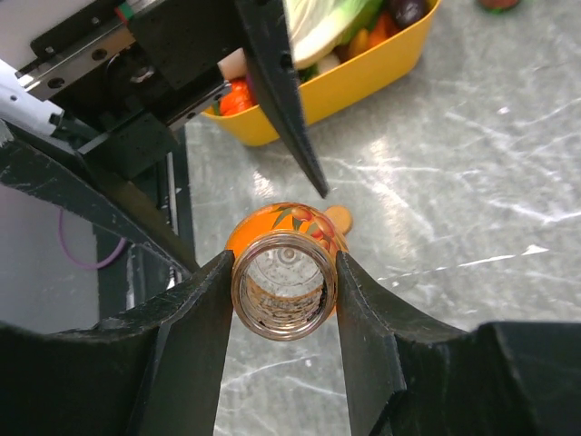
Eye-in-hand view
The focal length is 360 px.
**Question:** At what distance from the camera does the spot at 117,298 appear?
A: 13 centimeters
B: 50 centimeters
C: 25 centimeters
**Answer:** B: 50 centimeters

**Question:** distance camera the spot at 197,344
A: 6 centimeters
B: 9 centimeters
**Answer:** B: 9 centimeters

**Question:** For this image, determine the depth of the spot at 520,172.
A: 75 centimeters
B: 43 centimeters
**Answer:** B: 43 centimeters

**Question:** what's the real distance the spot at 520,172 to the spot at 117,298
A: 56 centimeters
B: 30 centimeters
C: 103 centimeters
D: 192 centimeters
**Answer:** A: 56 centimeters

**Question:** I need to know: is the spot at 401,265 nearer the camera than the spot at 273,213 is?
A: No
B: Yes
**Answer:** A: No

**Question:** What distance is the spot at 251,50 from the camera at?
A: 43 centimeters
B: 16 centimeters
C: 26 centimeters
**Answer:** B: 16 centimeters

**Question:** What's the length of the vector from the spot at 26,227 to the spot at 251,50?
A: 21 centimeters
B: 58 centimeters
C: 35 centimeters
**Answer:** B: 58 centimeters

